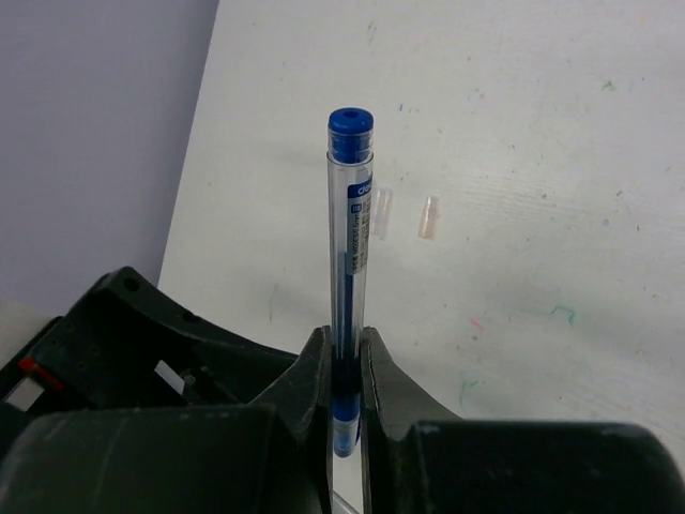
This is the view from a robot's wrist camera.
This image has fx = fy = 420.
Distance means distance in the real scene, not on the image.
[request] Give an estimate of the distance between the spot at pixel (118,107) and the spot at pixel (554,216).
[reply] around 21.9 inches
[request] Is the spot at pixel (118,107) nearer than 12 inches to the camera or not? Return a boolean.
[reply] false
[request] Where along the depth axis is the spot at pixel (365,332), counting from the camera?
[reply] around 5.6 inches
